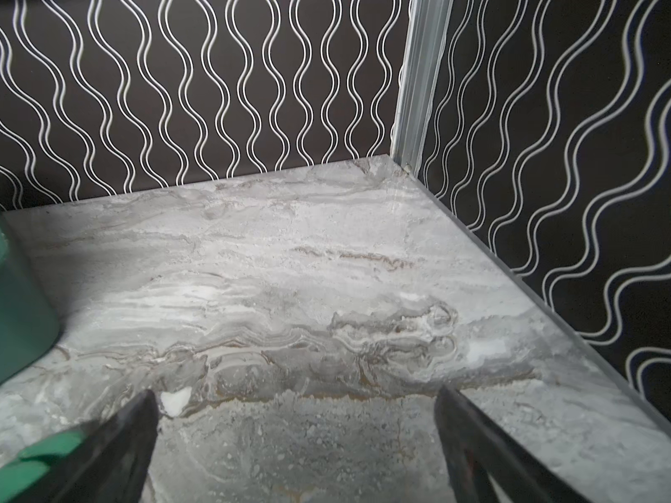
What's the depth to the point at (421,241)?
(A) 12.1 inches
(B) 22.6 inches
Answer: (A)
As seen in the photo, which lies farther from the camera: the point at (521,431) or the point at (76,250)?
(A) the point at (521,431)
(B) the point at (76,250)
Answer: (B)
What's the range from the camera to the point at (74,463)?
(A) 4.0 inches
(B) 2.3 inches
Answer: (B)
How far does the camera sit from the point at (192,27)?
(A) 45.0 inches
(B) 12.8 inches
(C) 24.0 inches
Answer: (B)
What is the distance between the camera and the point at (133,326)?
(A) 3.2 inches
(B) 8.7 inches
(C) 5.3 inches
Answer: (B)
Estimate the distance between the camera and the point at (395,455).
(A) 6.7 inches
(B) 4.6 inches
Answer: (A)
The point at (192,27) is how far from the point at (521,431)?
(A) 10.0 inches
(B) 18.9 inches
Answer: (B)
